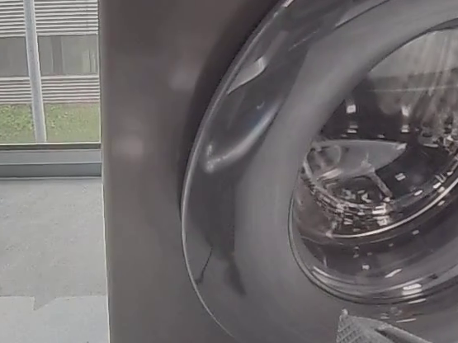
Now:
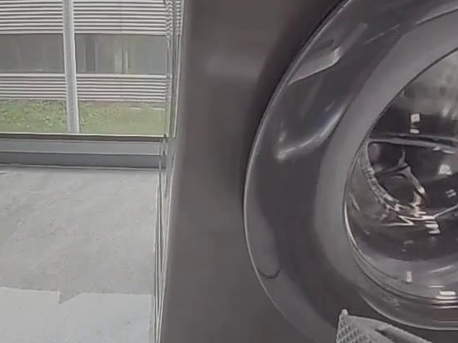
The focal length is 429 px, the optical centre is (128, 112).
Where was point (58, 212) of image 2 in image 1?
[20, 225]
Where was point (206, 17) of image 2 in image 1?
[131, 18]
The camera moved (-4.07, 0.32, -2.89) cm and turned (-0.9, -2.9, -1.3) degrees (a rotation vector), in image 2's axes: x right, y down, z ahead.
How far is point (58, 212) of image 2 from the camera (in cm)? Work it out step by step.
Match in image 1: (20, 225)
Lens distortion: too large to triangulate
Depth by eye ≈ 101.6 cm
